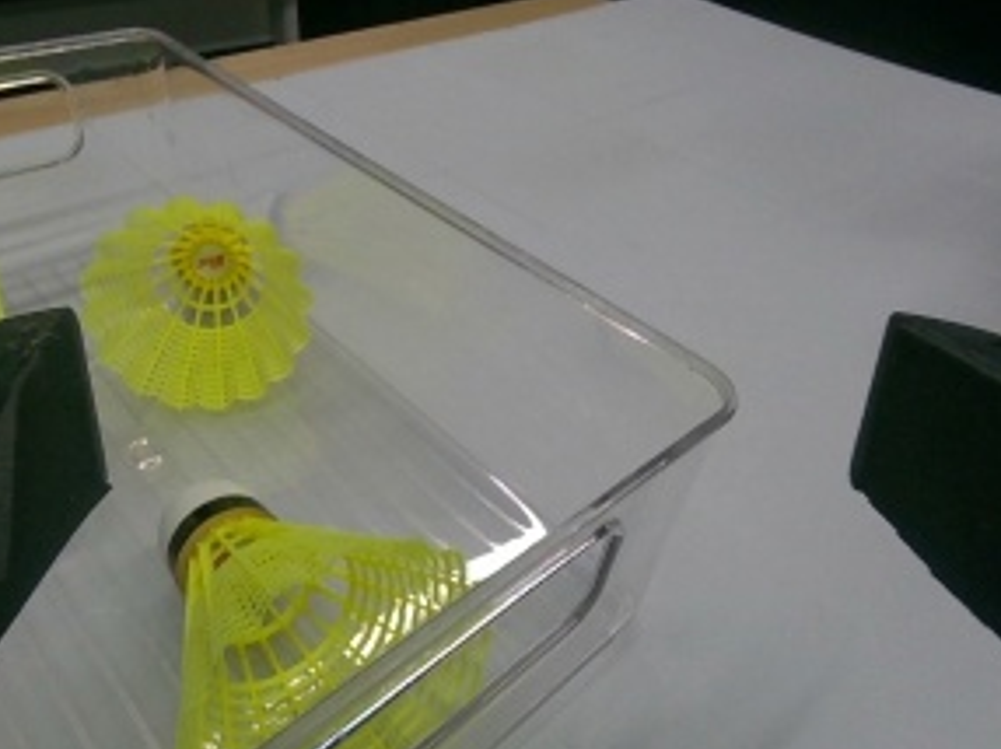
the yellow shuttlecock at x=190, y=285 grasp width ... 6.6 cm
the tray at x=488, y=418 / the yellow shuttlecock at x=190, y=285 distance ... 10.5 cm
